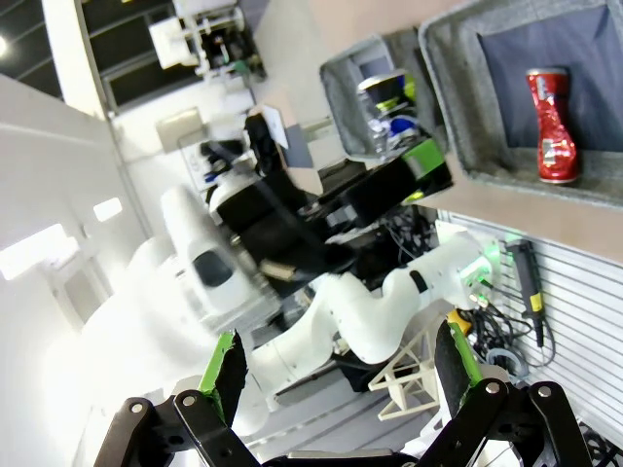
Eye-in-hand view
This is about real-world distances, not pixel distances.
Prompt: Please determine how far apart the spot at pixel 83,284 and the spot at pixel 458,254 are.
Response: Roughly 113.5 inches

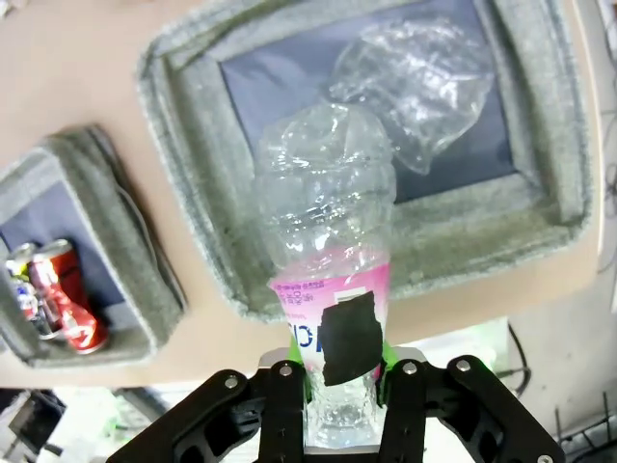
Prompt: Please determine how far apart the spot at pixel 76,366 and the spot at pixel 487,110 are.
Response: Roughly 18.9 inches

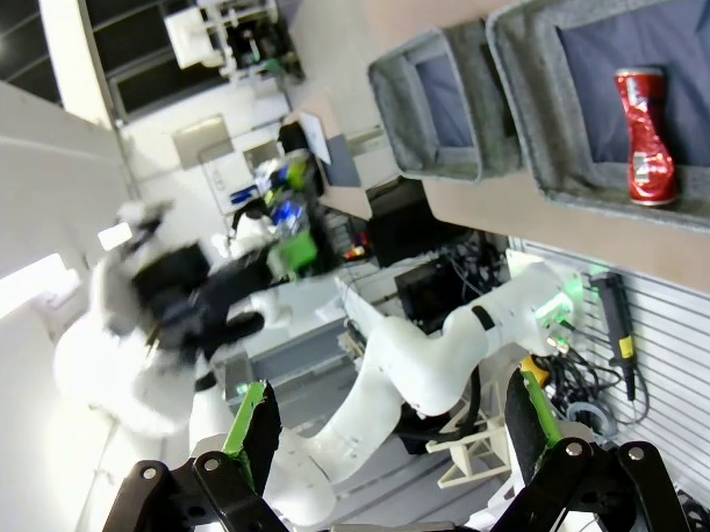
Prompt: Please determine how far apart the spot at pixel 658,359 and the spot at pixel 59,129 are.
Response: Roughly 178.7 inches

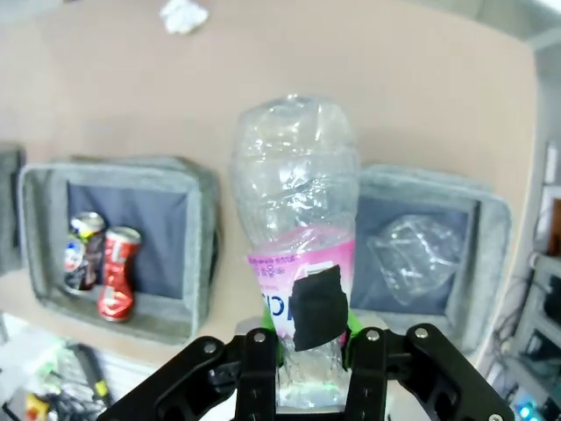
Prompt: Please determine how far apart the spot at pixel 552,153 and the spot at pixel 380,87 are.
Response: Roughly 56.1 inches

